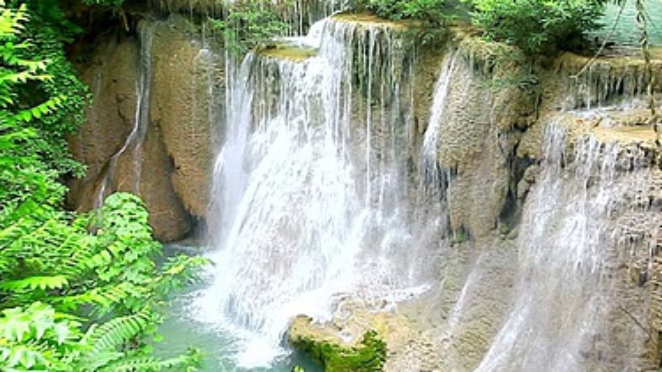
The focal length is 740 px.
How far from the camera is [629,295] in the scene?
7481mm

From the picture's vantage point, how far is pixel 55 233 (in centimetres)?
473

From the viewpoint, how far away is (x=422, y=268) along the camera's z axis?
1014 cm

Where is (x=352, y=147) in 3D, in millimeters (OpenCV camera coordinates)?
(324, -588, 11210)

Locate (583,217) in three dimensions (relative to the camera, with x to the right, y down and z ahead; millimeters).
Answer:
(2778, 349, 8063)

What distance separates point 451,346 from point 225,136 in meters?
5.90

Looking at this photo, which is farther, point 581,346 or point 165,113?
point 165,113

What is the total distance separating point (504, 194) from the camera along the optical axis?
30.5 feet

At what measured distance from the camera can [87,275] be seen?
5.77 meters

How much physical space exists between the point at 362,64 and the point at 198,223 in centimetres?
454

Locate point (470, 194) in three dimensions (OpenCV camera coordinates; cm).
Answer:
(182, 12, 960)

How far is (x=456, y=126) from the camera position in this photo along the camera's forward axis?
970 centimetres

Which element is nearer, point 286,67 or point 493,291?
point 493,291

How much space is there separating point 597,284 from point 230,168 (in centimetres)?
702

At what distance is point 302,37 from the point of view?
1287cm

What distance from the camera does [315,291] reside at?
35.5 feet

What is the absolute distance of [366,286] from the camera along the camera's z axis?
10.4 m

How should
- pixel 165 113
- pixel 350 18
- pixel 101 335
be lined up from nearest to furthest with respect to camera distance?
1. pixel 101 335
2. pixel 350 18
3. pixel 165 113

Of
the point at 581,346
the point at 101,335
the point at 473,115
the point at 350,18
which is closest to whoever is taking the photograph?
the point at 101,335

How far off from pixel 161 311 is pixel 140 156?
406 cm

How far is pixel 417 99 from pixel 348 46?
140cm

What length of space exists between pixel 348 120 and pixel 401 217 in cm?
172
